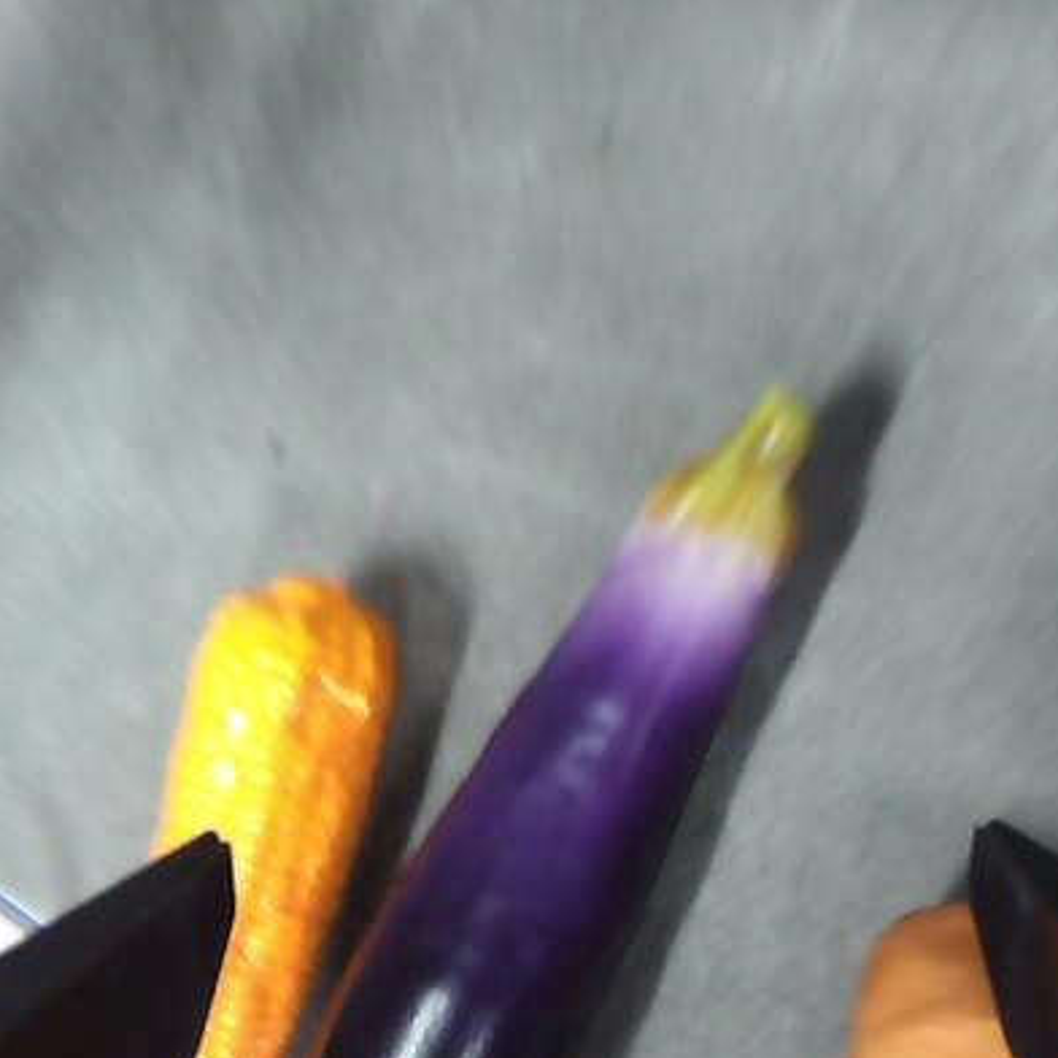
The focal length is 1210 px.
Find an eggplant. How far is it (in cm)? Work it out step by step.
Pixel: (481, 967)
Edges: (470, 774), (660, 865)
Size in the image = sqrt((660 - 470)**2 + (865 - 774)**2) = 211 px
True size ~ 4.1 cm
Distance from the camera = focal length * true size / size in the image = 1210 * 4.1 / 211 = 23.5 cm
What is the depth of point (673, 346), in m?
0.284
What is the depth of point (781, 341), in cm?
27.1
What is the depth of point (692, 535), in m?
0.238
